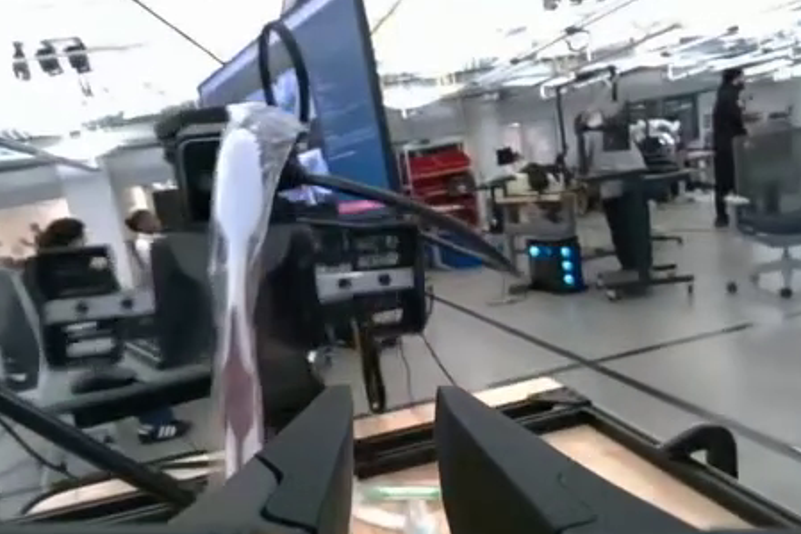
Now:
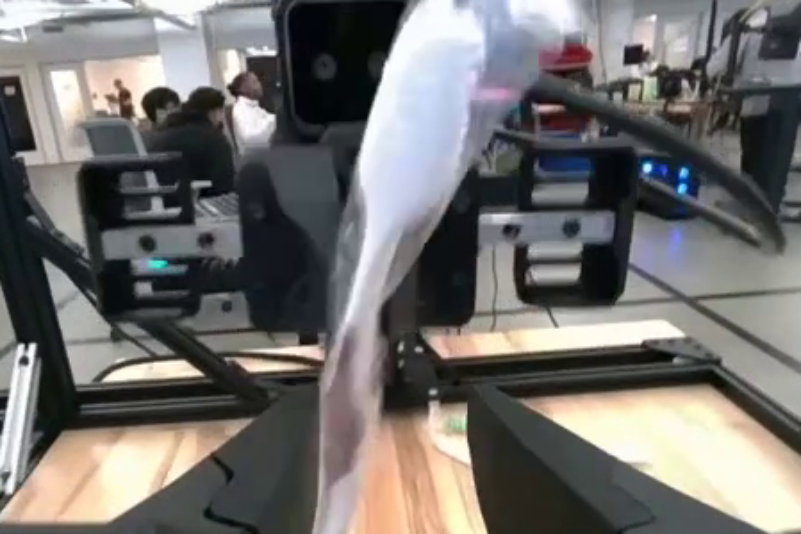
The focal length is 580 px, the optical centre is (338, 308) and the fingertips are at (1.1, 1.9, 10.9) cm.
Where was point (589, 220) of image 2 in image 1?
[397, 273]
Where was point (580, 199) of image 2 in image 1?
[393, 261]
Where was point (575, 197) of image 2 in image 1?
[389, 260]
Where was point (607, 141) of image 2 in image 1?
[400, 220]
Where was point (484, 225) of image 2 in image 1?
[321, 279]
